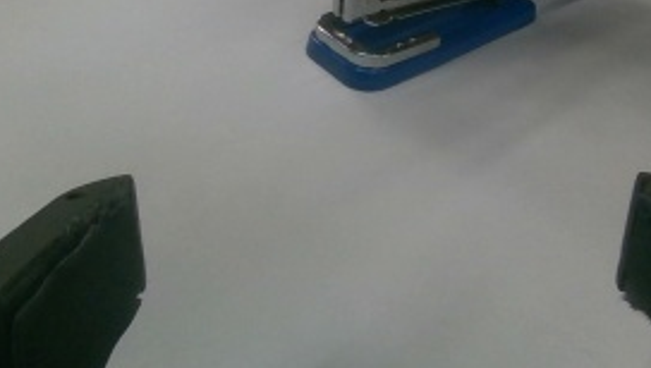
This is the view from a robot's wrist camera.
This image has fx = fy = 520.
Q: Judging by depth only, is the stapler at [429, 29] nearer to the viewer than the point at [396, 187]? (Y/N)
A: N
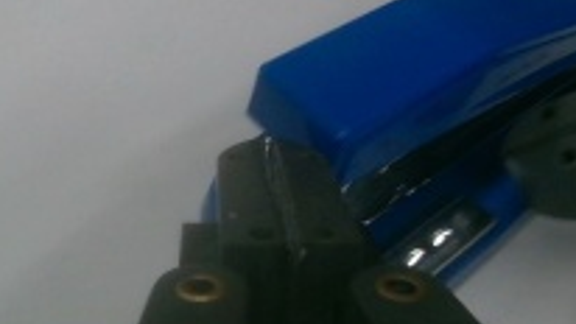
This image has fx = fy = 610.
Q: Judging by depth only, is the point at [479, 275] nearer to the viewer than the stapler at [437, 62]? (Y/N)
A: N
